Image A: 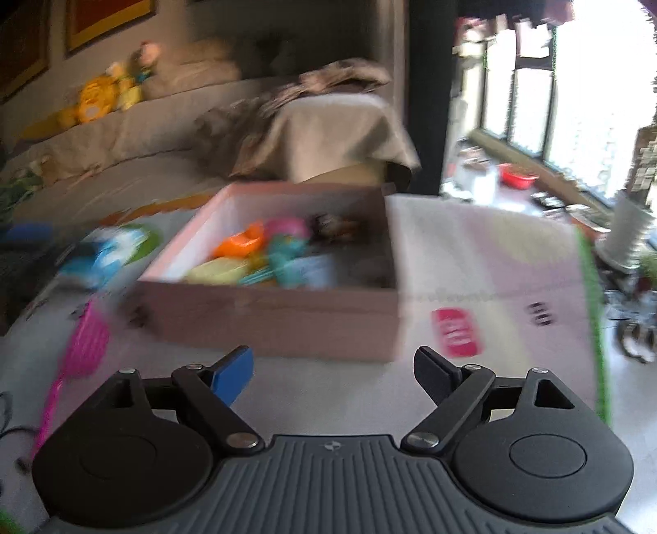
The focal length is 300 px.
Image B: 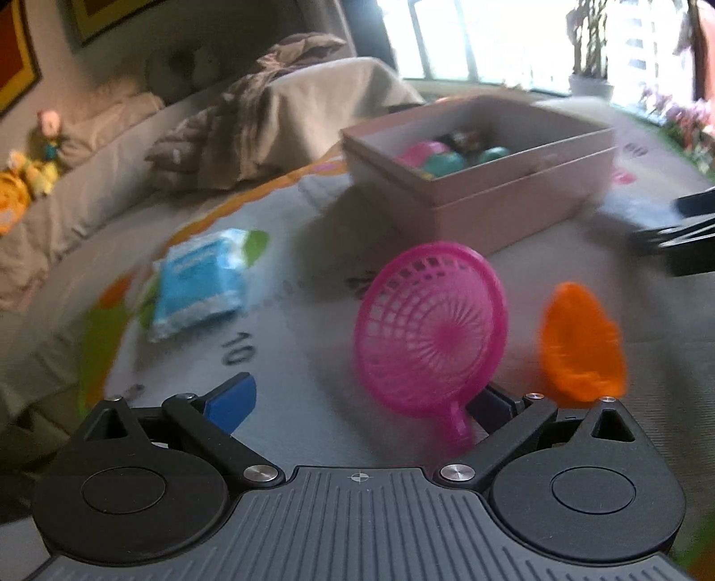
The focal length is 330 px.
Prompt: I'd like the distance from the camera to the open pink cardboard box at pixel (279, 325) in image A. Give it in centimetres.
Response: 21 cm

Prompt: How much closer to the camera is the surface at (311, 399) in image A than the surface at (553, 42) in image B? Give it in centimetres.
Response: 136 cm

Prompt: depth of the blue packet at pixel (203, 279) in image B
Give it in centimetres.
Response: 21 cm

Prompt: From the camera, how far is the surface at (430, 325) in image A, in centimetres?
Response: 25 cm

